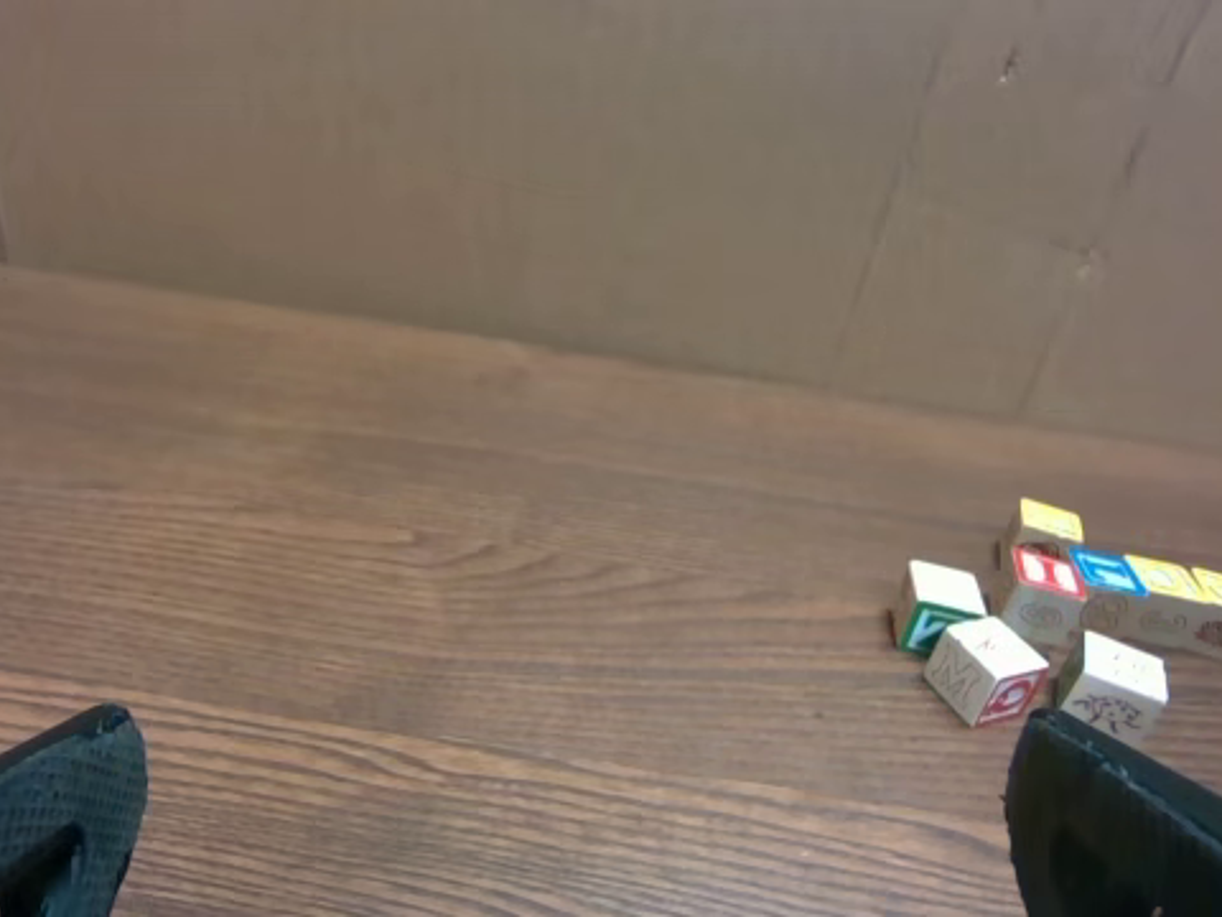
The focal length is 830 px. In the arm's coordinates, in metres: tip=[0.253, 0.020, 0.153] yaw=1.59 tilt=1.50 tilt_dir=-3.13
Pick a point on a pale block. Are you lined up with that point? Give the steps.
Pale block: pixel (1111, 683)
Where the gripper would land if lowered straight down: below the image
Error right in the image ~ 0.243 m
Error up in the image ~ 0.175 m
Image right, in the arm's axes = (cos(yaw), sin(yaw)) = (cos(1.59), sin(1.59)) = (-0.019, 1.000)
Image up, in the arm's axes = (-sin(yaw), cos(yaw)) = (-1.000, -0.019)
Move = error right * image right + error up * image up = 0.243 * (-0.019, 1.000) + 0.175 * (-1.000, -0.019) = (-0.180, 0.240) m
New position = tip + move = (0.253, 0.020) + (-0.180, 0.240) = (0.073, 0.260) m
Length of the move = sqrt((-0.180)**2 + 0.240**2) = 0.300 m
Lined up (within 0.02 m)? 0.300 >= 0.02, so no
